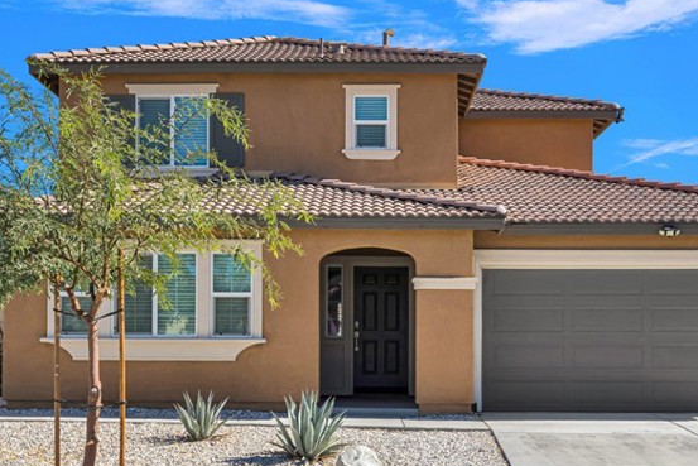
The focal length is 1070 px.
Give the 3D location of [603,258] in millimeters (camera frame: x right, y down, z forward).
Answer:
(4019, 397, 16670)

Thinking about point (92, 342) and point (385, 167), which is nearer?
point (92, 342)

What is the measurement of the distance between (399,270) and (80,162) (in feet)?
29.5

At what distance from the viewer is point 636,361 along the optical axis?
54.7 ft

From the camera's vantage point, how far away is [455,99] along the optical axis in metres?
18.5

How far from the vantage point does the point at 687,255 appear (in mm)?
16689

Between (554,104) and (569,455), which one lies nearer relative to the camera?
(569,455)

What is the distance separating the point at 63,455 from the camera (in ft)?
40.4

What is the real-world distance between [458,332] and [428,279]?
0.92 meters

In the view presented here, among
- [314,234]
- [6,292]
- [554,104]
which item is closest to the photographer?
[6,292]

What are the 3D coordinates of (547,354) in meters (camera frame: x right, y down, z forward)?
(3.13, 1.91, 16.70)

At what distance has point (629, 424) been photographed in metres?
15.1

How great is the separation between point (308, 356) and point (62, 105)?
20.7 ft

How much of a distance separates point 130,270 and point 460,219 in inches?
244

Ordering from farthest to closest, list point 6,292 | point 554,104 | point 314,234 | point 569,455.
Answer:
point 554,104
point 314,234
point 569,455
point 6,292

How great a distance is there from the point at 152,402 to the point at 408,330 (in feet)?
15.2

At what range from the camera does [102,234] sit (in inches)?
401

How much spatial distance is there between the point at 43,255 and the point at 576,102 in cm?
1569

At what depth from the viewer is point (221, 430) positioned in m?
13.8

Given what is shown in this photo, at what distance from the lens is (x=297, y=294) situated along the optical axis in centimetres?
1610

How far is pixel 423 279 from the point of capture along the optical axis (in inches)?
631

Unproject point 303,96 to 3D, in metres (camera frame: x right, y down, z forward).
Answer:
(-0.78, -2.35, 18.52)

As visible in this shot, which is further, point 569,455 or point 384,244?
point 384,244
